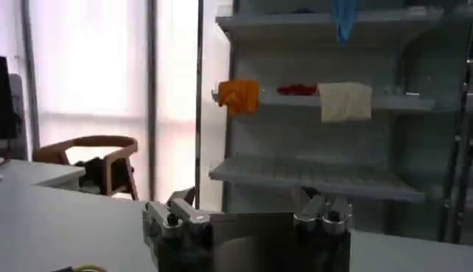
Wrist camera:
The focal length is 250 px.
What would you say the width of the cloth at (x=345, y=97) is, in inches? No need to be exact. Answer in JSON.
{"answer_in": 8}
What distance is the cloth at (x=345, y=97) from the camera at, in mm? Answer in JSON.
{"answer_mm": 986}
